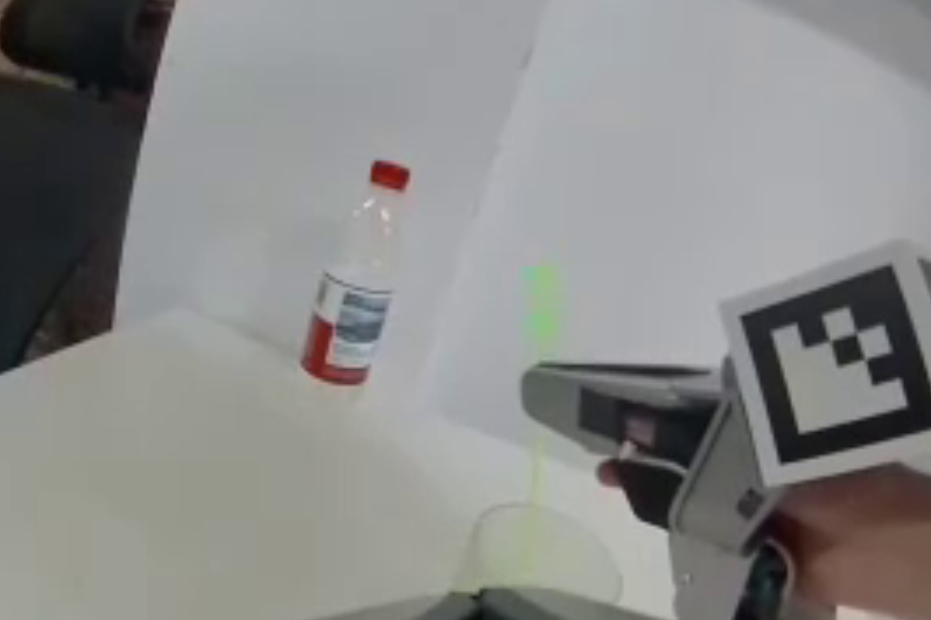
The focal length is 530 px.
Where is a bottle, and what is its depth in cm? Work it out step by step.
Location: (362, 278)
Edge pixels: (332, 383), (387, 162)
Size in pixels = √((387 − 332)² + (383 − 162)²) = 228 px
Real size ≈ 20.3 cm
Depth = focal length × real size / size in pixels = 530 × 20.3 / 228 = 47.2 cm
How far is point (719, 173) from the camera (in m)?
0.515
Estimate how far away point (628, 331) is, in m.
0.584
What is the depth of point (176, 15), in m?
0.451
